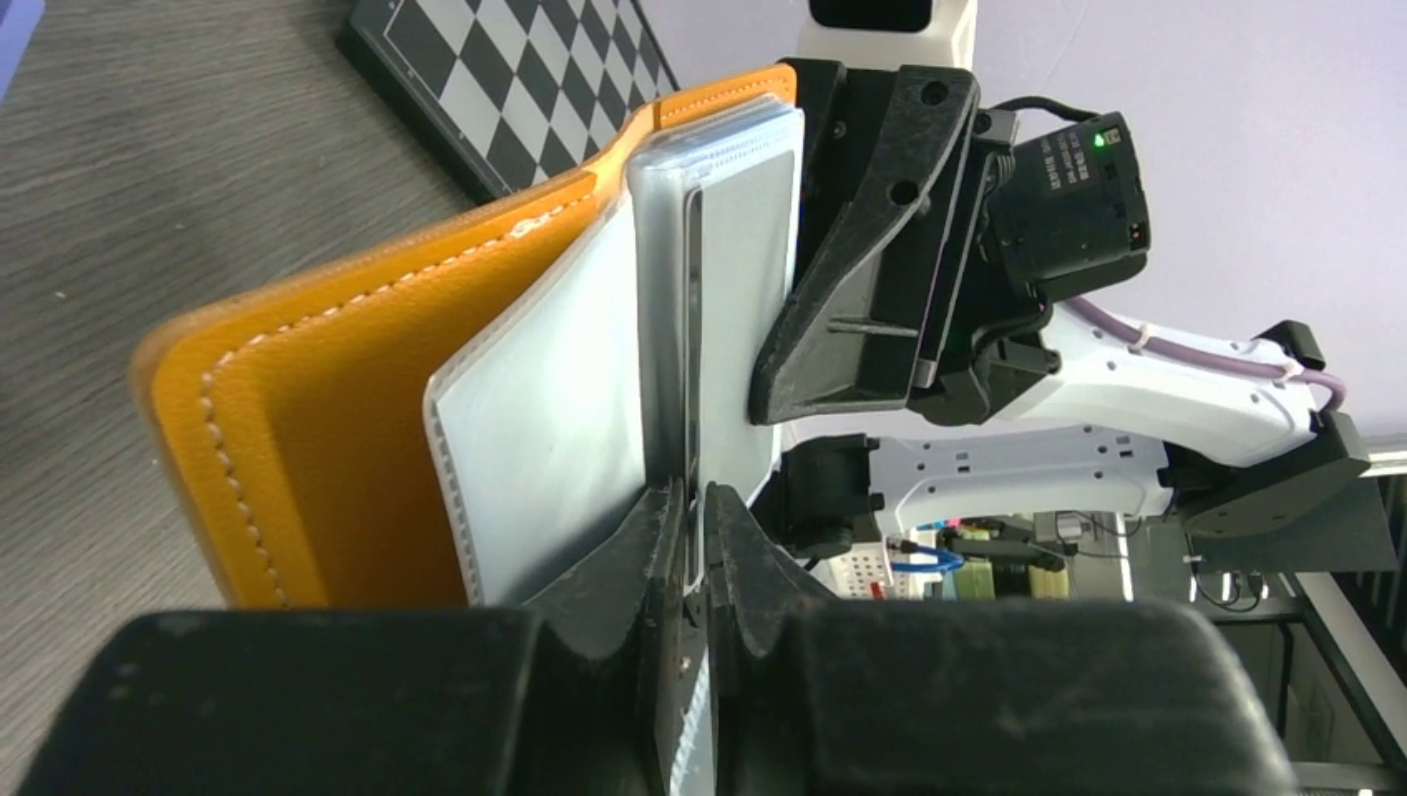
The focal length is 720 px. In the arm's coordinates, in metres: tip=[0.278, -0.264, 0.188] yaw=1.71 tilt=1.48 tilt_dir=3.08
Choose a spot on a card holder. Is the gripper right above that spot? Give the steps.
Card holder: at (281, 377)
Going straight down, the gripper lands at: (162, 571)
Offset right in the image ≈ -0.085 m (as if seen from straight overhead; perspective puts the point's pixel right of the landing spot)
Offset up in the image ≈ -0.015 m (as if seen from straight overhead; perspective puts the point's pixel above the landing spot)
Image right, in the arm's axes = (cos(yaw), sin(yaw)) = (cos(1.71), sin(1.71)) = (-0.139, 0.990)
Image up, in the arm's axes = (-sin(yaw), cos(yaw)) = (-0.990, -0.139)
Move = offset right × image right + offset up × image up = -0.085 × (-0.139, 0.990) + (-0.015) × (-0.990, -0.139) = (0.027, -0.082) m
New position = tip + move = (0.278, -0.264) + (0.027, -0.082) = (0.305, -0.346) m
Length of the move = √(0.027² + (-0.082)²) = 0.086 m
Lined up (within 0.02 m)? 0.086 ≥ 0.02, so no
